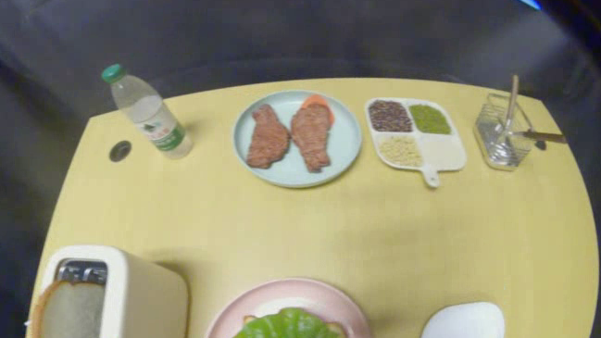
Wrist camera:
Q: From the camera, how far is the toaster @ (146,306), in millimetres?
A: 251
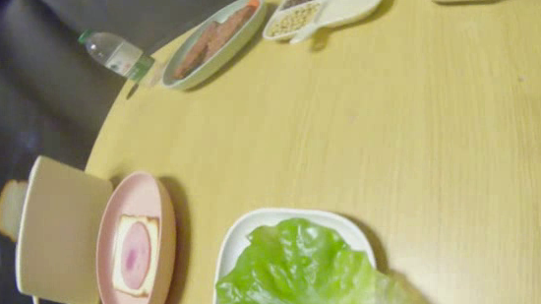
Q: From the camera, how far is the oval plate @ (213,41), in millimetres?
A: 515
